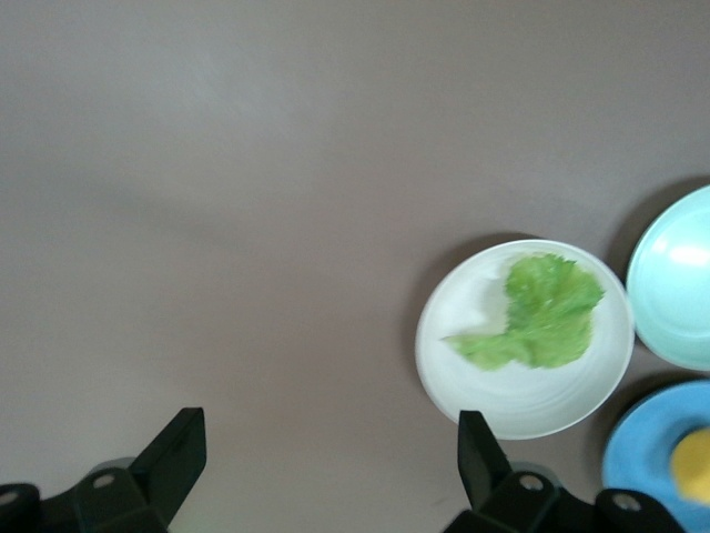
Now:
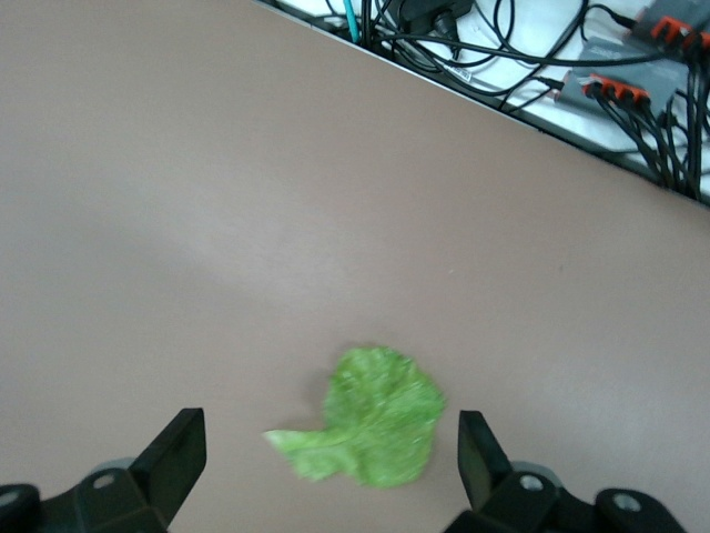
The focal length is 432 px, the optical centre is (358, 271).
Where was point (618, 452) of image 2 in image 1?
[532, 136]
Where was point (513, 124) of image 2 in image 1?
out of view
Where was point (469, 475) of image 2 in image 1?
on the gripper
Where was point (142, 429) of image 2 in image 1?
[99, 188]
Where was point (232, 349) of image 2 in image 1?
[161, 96]
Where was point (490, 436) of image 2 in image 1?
on the gripper
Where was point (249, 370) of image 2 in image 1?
[182, 114]
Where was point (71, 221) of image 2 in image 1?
out of view
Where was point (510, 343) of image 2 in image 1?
[428, 45]
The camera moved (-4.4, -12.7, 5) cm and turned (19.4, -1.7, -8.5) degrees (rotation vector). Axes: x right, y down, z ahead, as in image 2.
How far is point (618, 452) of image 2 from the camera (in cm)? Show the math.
Same point in image 1: (532, 136)
Lens distortion: small
With the camera's turn undone = (532, 136) rotated by (-19.4, 1.7, 8.5) degrees = (548, 312)
Shift in y = 312 - 452 = -140 px
Pixels from centre = 312 - 271 = 41 px
Depth = (focal length * move down - pixels from centre * move ahead) / shift = (432 * (-12.7) - 41 * 5) / (-140) = (-5486.4 - 205) / (-140) = -5691.4 / (-140) = 40.7 cm
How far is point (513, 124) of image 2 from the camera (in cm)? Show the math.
Same point in image 1: out of view, so can't triangulate
Estimated depth: about 43.9 cm
